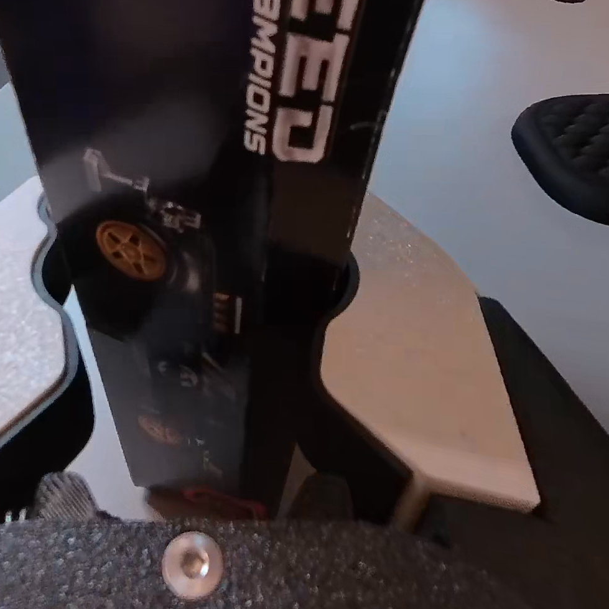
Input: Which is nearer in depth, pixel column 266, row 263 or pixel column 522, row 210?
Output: pixel column 266, row 263
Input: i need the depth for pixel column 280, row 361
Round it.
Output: about 4 inches
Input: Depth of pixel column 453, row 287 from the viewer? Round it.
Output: about 4 inches
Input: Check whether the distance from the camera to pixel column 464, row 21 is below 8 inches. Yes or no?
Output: no
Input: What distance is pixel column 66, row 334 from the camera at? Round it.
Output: about 3 inches
